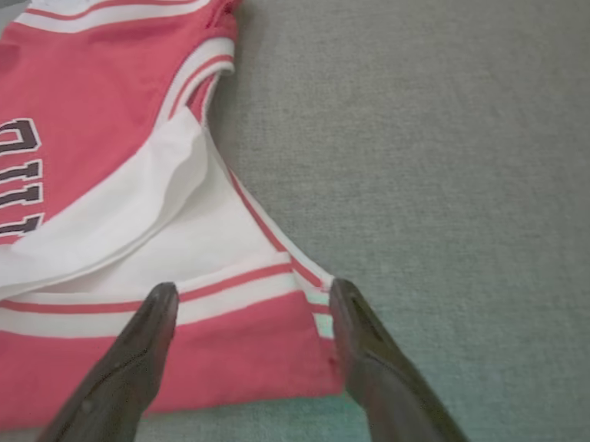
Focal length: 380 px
Operator: Which is at less depth: the point at column 465, row 272 or the point at column 107, row 322?
Robot: The point at column 107, row 322, it seems.
Operator: How far is the point at column 435, row 24 from me, looking through this camera?
Robot: The camera is 0.225 m from the point at column 435, row 24.
Operator: Compute the norm of the vector from the point at column 435, row 24 to the point at column 373, row 247.
Robot: Looks like 0.138 m.
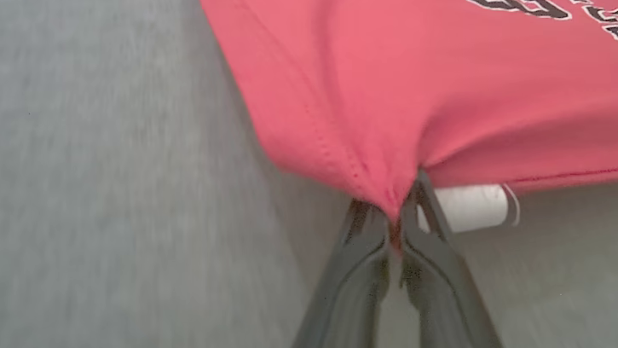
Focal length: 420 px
Operator: Which is at less depth: the point at column 24, row 259 or the point at column 5, row 68?
Robot: The point at column 24, row 259, it seems.
Operator: How far is the point at column 482, row 115 from me, looking through this camera?
Robot: The camera is 0.126 m from the point at column 482, row 115.
Operator: Compute the norm of the vector from the point at column 482, row 115 to the point at column 146, row 339.
Robot: Looks like 0.113 m.
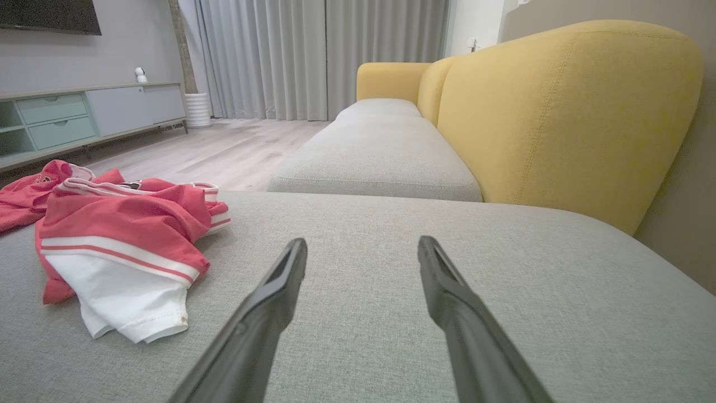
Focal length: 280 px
Operator: Which is at less depth: the point at column 250, row 200 or the point at column 69, row 89?
Robot: The point at column 250, row 200, it seems.
Operator: How far is the point at column 319, row 54 from me, looking through this camera?
Robot: The camera is 3.407 m from the point at column 319, row 54.
Operator: Compute the norm of the vector from the point at column 457, row 224 to the point at column 596, row 198.
Robot: Looks like 0.396 m.
